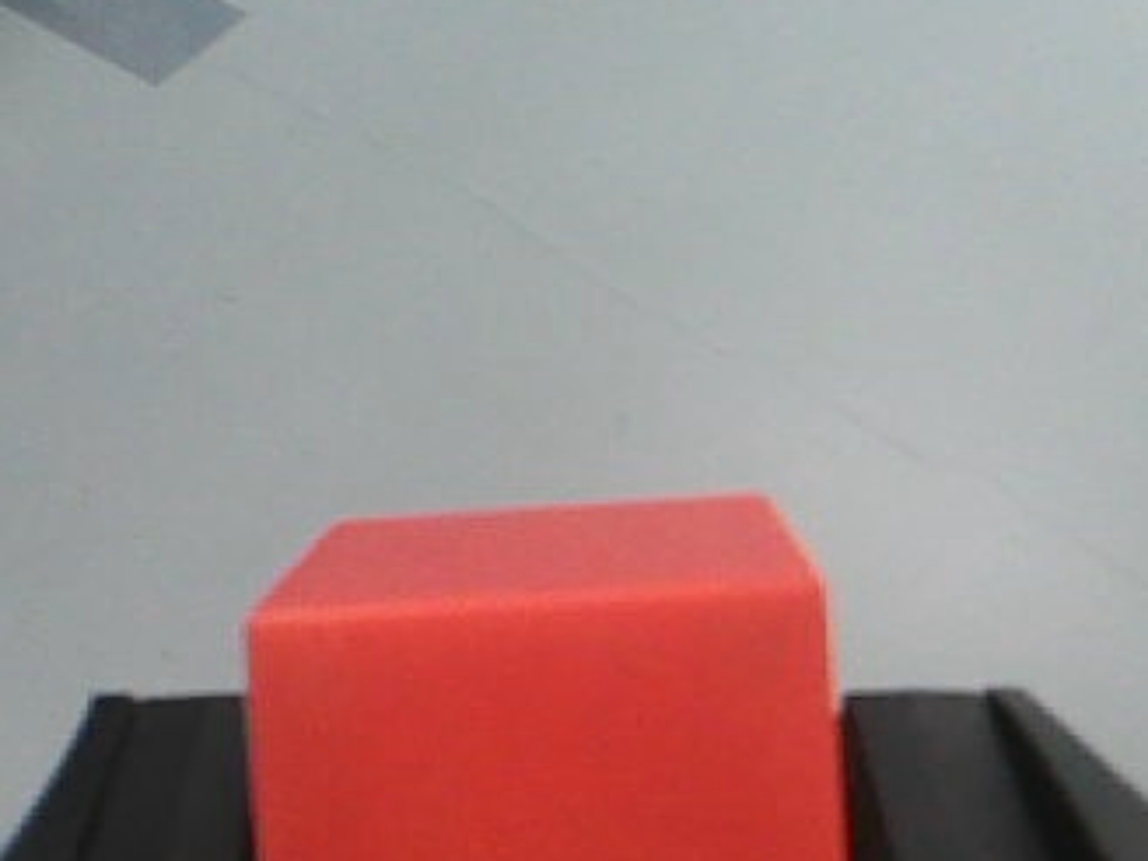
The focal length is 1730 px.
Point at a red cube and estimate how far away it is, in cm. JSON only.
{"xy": [558, 834], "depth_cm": 10.8}
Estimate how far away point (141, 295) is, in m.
1.448
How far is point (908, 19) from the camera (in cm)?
170.2
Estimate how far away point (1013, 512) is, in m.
1.443
